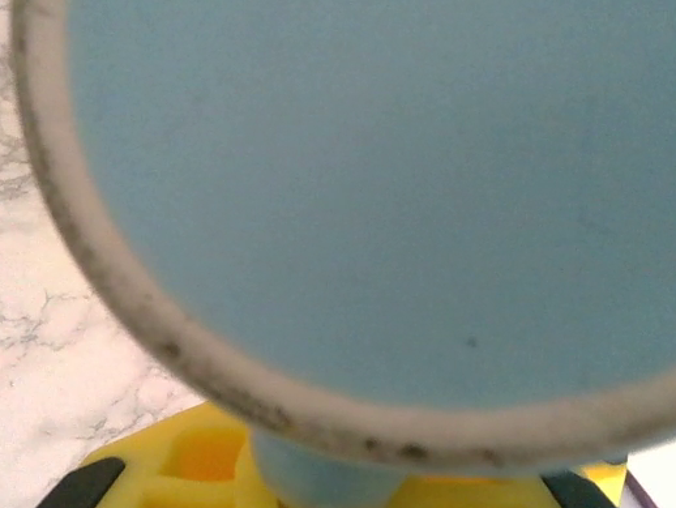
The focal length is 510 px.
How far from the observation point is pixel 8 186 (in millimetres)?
405

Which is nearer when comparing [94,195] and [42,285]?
[94,195]

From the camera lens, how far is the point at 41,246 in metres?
0.42

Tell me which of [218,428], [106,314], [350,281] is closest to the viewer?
[350,281]

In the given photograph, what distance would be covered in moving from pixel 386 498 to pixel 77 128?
0.05 meters

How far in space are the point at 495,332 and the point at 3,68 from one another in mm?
522

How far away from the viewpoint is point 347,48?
49mm

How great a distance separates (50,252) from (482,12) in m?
0.46

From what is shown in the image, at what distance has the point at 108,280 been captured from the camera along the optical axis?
0.05m

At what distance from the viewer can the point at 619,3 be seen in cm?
4.9

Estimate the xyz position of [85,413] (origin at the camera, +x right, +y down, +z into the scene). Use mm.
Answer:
(-206, 130, 410)

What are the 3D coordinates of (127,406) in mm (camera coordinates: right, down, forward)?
(-188, 136, 451)

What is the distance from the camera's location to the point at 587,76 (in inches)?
1.90

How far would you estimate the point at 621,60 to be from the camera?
48mm

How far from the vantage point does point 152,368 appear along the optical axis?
49.2 centimetres

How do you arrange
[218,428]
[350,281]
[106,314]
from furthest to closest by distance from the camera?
[106,314]
[218,428]
[350,281]

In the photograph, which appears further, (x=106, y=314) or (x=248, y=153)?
(x=106, y=314)

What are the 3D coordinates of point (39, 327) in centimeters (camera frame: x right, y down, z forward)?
(-23.4, 5.7, 39.4)

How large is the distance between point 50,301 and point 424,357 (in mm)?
438

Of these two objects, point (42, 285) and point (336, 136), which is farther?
point (42, 285)

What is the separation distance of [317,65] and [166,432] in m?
0.05

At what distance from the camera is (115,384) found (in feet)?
1.46
